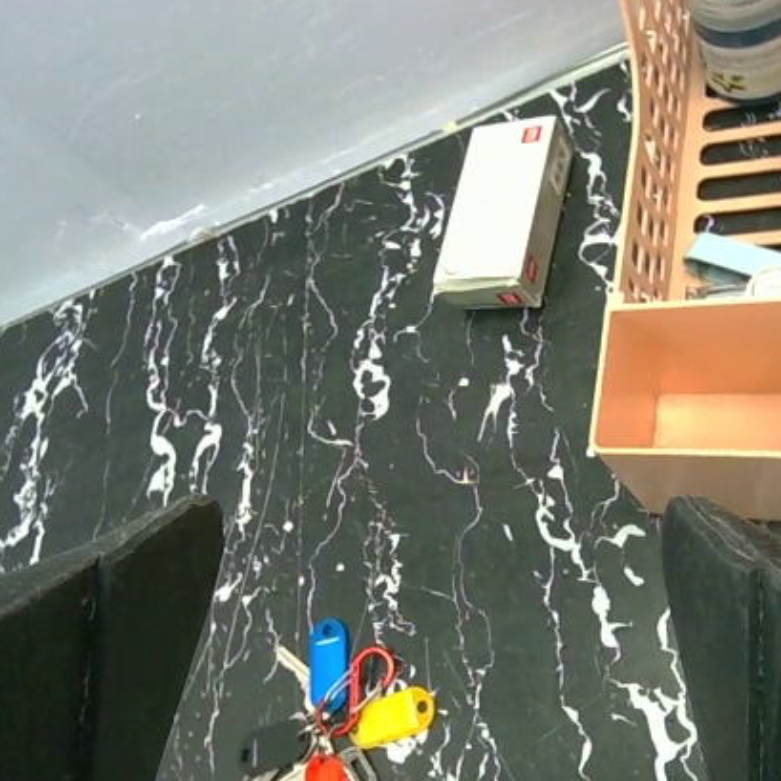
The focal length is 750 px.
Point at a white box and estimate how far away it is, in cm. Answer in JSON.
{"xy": [493, 260], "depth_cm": 41.1}
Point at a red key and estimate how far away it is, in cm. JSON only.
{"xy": [323, 770], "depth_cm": 37.5}
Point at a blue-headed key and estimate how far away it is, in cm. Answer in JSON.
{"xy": [329, 638], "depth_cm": 40.3}
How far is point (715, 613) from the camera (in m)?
0.118
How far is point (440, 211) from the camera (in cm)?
49.2
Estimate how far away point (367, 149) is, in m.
0.542
